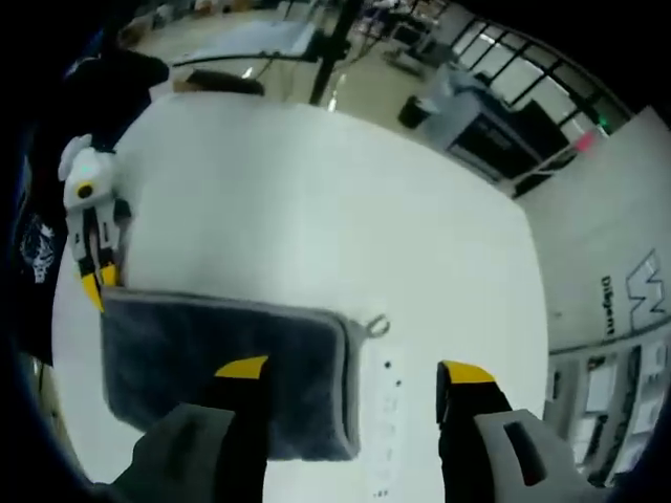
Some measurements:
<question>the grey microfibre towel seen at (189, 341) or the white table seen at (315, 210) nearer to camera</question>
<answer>the grey microfibre towel</answer>
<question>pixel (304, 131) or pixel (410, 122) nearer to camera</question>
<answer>pixel (304, 131)</answer>
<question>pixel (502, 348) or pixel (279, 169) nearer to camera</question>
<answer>pixel (279, 169)</answer>
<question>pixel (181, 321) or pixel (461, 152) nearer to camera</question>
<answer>pixel (181, 321)</answer>
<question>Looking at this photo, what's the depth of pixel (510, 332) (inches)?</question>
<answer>15.2 inches</answer>
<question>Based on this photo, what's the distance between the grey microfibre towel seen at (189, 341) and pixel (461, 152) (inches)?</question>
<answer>89.5 inches</answer>
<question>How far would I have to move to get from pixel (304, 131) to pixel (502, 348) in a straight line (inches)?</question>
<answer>23.0 inches</answer>
